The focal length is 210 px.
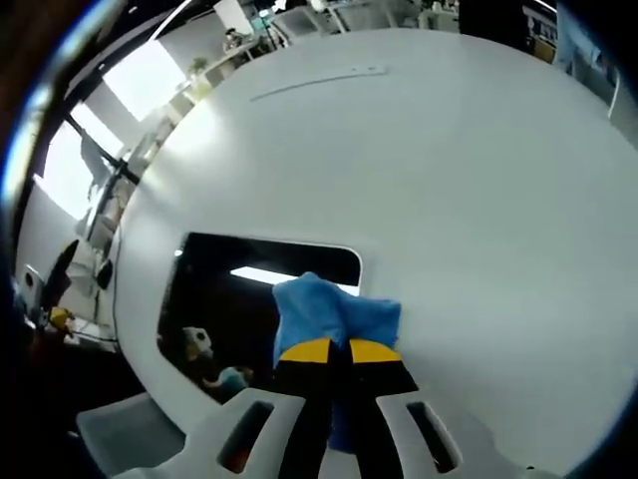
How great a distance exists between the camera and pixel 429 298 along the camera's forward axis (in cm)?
13.0

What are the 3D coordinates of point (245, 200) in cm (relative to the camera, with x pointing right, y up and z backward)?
(-9.5, 5.0, -22.1)

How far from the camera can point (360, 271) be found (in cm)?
14.5

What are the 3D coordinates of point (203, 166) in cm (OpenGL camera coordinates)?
(-21.7, 13.4, -29.7)

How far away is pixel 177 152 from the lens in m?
0.40

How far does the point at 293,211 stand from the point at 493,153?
0.22m

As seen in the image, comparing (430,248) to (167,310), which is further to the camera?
(167,310)

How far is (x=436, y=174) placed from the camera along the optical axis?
16.5cm

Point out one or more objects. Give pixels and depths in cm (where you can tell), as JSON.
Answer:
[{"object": "mirror", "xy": [220, 289]}, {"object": "blue cleaning cloth", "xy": [333, 310], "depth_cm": 11.5}]

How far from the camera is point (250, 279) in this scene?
0.17 meters

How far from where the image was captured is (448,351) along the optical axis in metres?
0.11

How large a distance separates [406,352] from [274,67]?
75.0 cm

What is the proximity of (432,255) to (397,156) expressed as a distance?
0.10m

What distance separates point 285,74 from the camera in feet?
1.29

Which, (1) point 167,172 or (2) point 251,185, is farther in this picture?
(1) point 167,172

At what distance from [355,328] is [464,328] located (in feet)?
0.25

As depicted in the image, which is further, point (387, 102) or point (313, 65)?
point (313, 65)

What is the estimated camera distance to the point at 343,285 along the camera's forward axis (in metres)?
0.14
